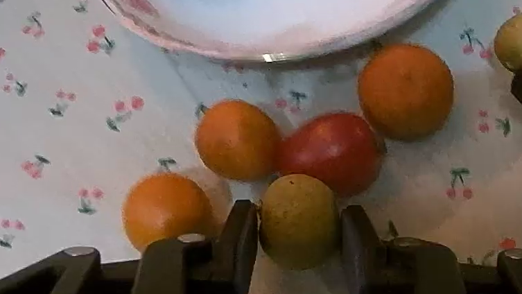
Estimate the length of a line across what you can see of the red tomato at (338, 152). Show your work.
Actual size ≈ 3.3 cm
Opposite edges: (291, 133), (379, 169)
Apparent size = sqrt((379 - 291)^2 + (169 - 133)^2) = 95 px
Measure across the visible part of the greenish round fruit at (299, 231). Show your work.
Actual size ≈ 2.9 cm
Opposite edges: (295, 175), (303, 270)
Apparent size = sqrt((303 - 295)^2 + (270 - 175)^2) = 95 px
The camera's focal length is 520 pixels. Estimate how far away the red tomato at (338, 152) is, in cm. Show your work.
Distance = focal length * actual size / apparent size = 520 * 3.3 / 95 = 18.1 cm
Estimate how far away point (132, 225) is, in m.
0.16
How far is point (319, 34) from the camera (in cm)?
21.4
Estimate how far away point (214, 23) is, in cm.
22.1
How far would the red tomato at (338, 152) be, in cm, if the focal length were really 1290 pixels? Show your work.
Distance = focal length * actual size / apparent size = 1290 * 3.3 / 95 = 44.8 cm
